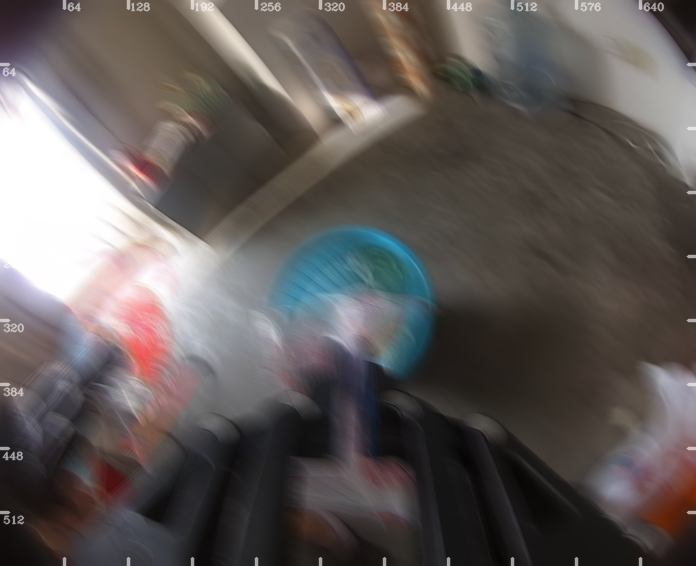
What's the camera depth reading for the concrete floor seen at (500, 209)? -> Approximately 55 cm
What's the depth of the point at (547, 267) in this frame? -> Approximately 45 cm
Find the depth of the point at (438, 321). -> Approximately 52 cm
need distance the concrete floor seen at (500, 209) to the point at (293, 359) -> Approximately 60 cm
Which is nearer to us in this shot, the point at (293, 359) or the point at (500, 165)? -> The point at (293, 359)
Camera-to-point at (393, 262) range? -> Approximately 37 cm
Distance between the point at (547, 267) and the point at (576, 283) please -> Approximately 7 cm
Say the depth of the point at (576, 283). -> Approximately 41 cm
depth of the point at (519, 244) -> Approximately 50 cm
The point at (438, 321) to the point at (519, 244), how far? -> Approximately 25 cm
